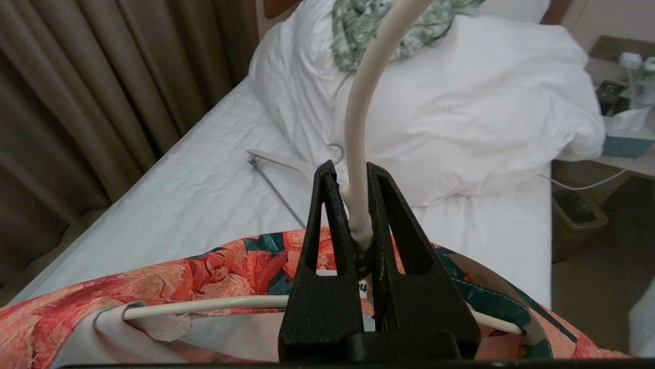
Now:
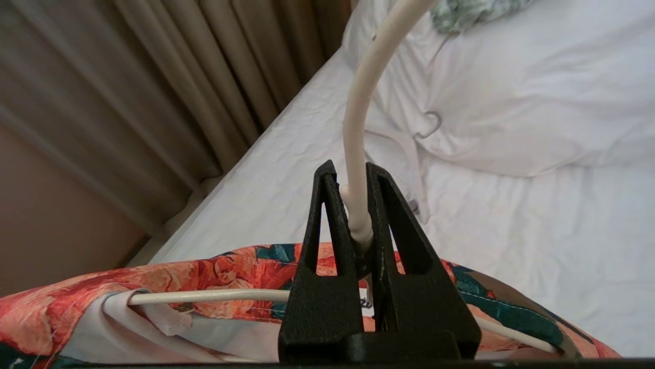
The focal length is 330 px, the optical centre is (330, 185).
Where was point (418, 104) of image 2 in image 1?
[322, 136]
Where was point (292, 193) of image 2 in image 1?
[189, 226]
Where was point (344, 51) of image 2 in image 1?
[250, 80]
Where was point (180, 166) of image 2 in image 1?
[53, 197]
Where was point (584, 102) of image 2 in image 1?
[463, 140]
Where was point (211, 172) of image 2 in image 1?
[95, 203]
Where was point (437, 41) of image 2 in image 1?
[339, 77]
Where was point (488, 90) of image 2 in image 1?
[384, 126]
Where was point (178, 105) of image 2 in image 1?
[54, 125]
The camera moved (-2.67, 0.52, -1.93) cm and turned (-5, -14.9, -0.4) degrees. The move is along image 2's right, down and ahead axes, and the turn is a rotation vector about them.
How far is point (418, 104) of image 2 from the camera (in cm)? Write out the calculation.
In image 1: (322, 136)
Lens distortion: small
With the camera's turn undone = (322, 136) rotated by (5, 14.9, 0.4) degrees = (410, 104)
Disparity in x = 410 - 418 = -8 px, too small to triangulate
Estimated depth ≈ 96.7 cm
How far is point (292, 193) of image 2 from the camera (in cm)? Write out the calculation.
In image 1: (189, 226)
Lens distortion: small
With the camera's turn undone = (189, 226) rotated by (5, 14.9, 0.4) degrees = (283, 194)
Disparity in x = 283 - 292 = -9 px, too small to triangulate
Estimated depth ≈ 101.4 cm
